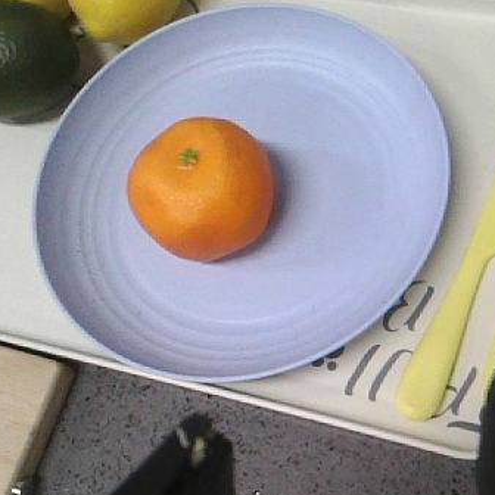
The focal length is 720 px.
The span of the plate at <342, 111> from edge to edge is 220 mm.
